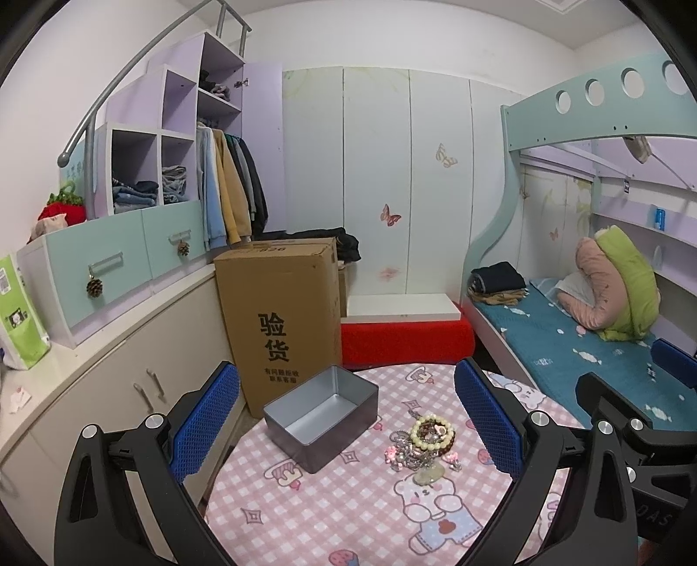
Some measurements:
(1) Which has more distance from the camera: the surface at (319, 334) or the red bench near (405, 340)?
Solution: the red bench near (405, 340)
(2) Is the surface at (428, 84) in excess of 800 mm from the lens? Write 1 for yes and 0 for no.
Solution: 1
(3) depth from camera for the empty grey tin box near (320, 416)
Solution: around 39.3 cm
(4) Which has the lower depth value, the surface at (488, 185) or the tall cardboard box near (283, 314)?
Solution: the tall cardboard box near (283, 314)
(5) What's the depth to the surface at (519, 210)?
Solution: around 144.8 cm
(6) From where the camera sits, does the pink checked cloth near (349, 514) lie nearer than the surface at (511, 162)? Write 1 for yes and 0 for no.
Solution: 1
